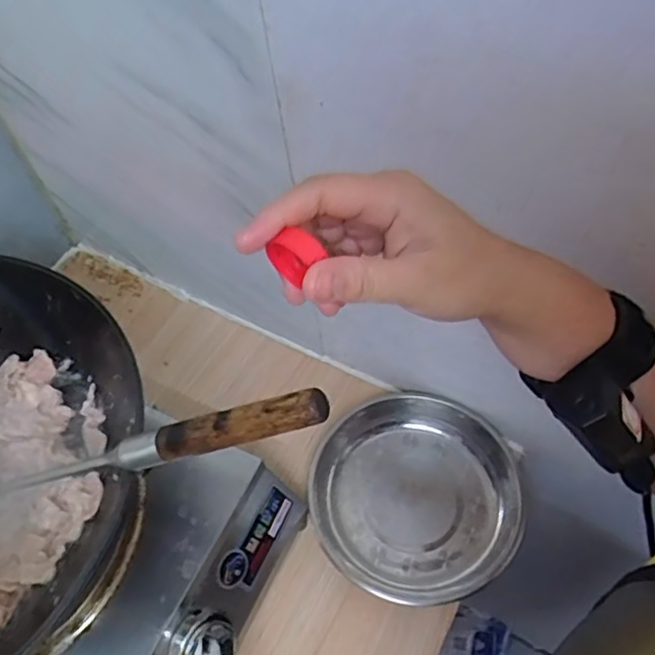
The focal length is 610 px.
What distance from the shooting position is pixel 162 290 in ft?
2.715

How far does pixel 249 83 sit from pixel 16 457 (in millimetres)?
353

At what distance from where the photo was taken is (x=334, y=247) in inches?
13.04

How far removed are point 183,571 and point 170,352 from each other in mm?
329

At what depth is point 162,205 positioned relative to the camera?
67.1 centimetres

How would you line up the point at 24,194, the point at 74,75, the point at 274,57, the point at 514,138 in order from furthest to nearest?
1. the point at 24,194
2. the point at 74,75
3. the point at 274,57
4. the point at 514,138

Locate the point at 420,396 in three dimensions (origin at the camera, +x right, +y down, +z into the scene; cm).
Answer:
(10.6, 7.8, 69.0)

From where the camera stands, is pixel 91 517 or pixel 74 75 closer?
pixel 91 517

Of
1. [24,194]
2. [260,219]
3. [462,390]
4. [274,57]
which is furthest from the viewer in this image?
[24,194]

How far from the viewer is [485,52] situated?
0.354m

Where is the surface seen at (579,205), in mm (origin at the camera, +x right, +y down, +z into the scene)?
(168, -82, 407)

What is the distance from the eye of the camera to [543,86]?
35.4 cm

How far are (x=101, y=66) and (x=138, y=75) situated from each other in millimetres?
46

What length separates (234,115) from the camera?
1.634 ft

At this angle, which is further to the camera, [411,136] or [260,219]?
[411,136]

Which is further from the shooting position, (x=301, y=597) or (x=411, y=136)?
(x=301, y=597)

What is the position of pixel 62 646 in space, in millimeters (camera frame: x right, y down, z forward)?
(-205, 247, 470)

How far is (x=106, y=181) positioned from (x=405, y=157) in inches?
15.90

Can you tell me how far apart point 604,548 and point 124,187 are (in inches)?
28.95

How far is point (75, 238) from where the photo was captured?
0.868m

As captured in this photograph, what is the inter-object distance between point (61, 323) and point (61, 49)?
25.4cm

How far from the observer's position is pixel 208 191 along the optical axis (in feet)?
1.968

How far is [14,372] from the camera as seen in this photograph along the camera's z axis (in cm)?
51.9
